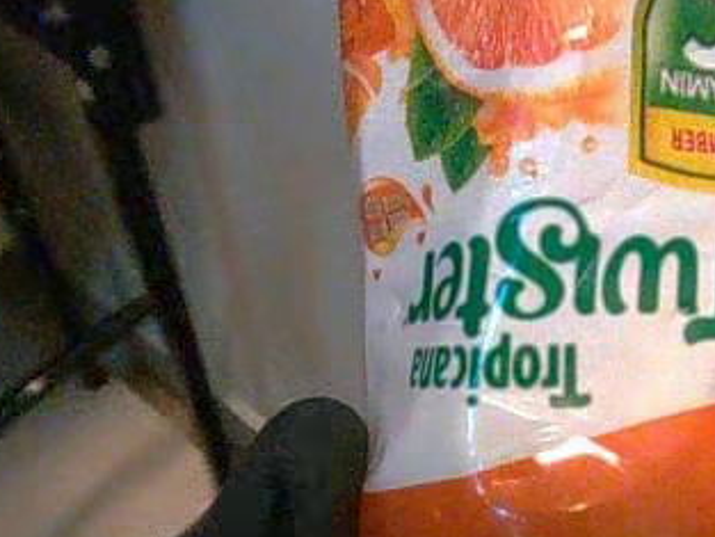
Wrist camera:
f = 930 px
Give a pixel on a plastic Tropicana Twister bottle, and its distance along the optical axis in m. Answer: (560, 266), 0.072 m
